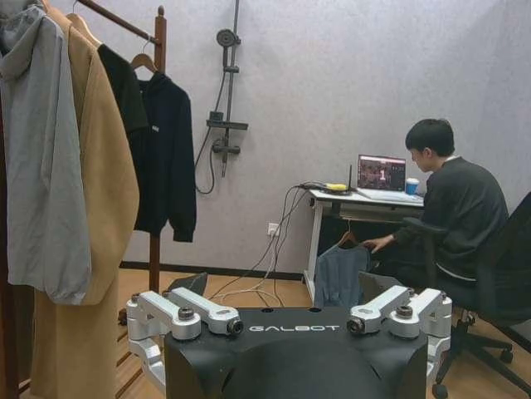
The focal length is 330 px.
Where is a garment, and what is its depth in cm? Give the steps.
Pixel: (163, 153)
Endpoints: (156, 72), (166, 221)
Span in the image = sqrt((166 - 156)**2 + (221 - 72)**2) = 149 px
Physical span ~ 55.1 cm
Distance from the camera = focal length * physical span / span in the image = 330 * 55.1 / 149 = 122.0 cm
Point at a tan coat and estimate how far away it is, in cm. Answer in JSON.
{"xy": [108, 178], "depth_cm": 71.1}
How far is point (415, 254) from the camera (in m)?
1.815
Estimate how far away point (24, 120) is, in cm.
64.3
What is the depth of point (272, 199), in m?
2.402
